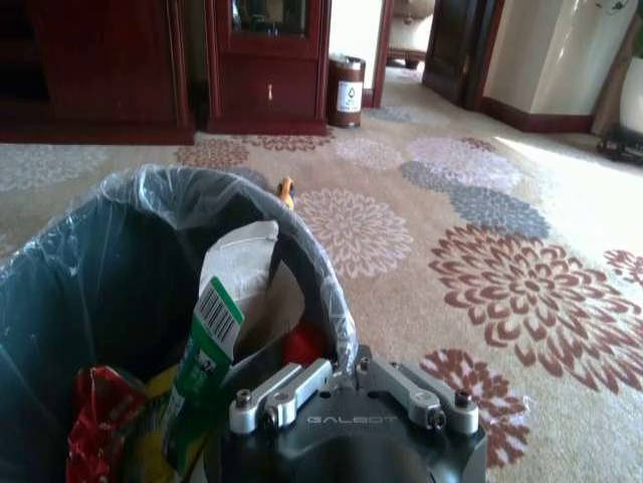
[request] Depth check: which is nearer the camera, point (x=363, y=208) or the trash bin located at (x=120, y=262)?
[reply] The trash bin located at (x=120, y=262)
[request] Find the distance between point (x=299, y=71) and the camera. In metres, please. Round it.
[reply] 1.59 m
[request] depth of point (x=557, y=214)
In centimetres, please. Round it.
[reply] 130 cm
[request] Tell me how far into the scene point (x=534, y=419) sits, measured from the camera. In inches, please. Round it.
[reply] 24 in
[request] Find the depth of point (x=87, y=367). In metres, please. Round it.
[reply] 0.23 m
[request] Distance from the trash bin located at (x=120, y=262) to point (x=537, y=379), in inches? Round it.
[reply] 30 in
